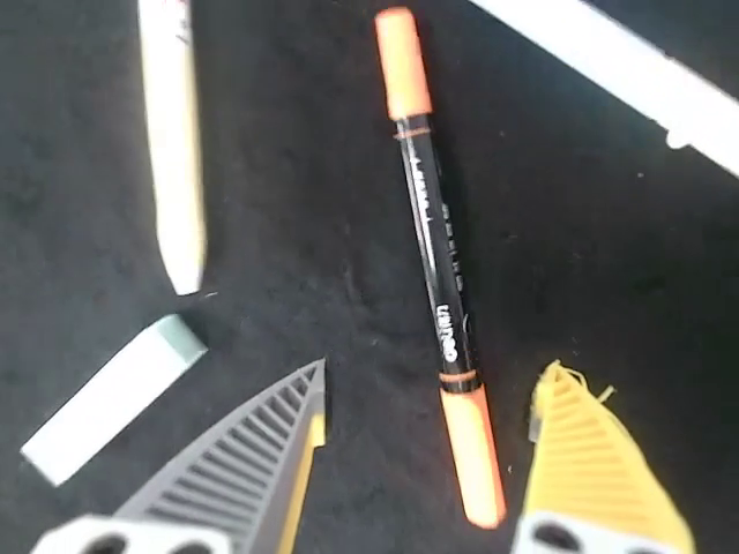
How far is the spot at [424, 143] from the spot at [401, 431] in mm?
89

In this picture, how far from the camera is the spot at [424, 143] in mm?
142

Given the spot at [401, 431] and the spot at [562, 127], return the one farther from the camera.
spot at [401, 431]

Please tell me the depth of the spot at [189, 239] as seen from the camera. (in mm)
158

